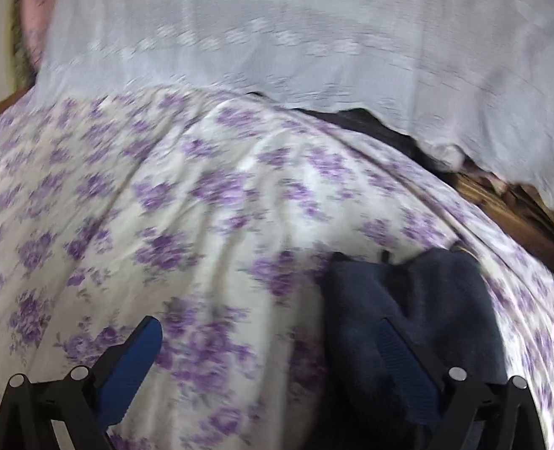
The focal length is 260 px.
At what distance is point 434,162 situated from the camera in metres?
0.487

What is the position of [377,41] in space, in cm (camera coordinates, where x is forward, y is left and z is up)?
(38.0, -19.5, 36.0)

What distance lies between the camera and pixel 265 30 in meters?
0.413

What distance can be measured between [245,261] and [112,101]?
1.593ft

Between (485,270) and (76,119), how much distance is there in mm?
745

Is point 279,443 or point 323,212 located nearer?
point 279,443

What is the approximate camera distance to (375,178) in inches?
14.15

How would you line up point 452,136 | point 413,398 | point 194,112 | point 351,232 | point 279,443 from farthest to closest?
point 452,136
point 194,112
point 351,232
point 279,443
point 413,398

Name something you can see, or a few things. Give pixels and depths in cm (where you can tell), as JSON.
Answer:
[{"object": "purple-flowered bedspread", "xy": [187, 206], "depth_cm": 24.2}, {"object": "dark navy garment", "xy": [411, 307]}]

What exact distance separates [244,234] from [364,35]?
0.454 m

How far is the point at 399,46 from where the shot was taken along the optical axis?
1.222 ft

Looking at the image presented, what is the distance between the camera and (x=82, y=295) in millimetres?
149

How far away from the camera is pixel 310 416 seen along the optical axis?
0.141 metres

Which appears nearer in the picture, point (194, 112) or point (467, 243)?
point (467, 243)

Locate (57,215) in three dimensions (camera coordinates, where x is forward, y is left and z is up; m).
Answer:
(0.201, 0.229, 0.016)

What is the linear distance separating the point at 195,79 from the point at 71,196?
0.414 m

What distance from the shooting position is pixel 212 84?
1.684 feet

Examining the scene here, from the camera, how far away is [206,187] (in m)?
0.264
